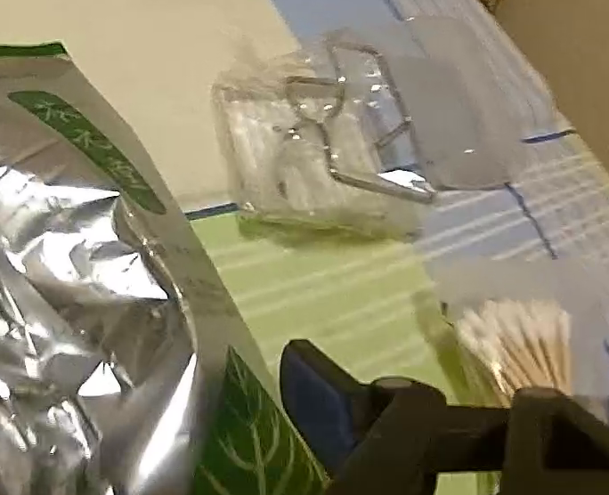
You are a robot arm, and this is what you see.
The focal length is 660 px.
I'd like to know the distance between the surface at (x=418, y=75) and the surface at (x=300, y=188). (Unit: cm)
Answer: 11.6 cm
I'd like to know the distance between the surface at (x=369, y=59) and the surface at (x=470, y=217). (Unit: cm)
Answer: 9.0 cm
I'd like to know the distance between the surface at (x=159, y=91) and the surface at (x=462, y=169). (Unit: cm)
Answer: 13.8 cm
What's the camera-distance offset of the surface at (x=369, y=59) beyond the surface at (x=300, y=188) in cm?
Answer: 6.9 cm
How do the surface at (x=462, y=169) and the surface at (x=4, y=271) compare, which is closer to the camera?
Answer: the surface at (x=4, y=271)
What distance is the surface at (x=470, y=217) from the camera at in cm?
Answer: 28.2 cm
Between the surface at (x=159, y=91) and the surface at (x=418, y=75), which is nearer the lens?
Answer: the surface at (x=159, y=91)
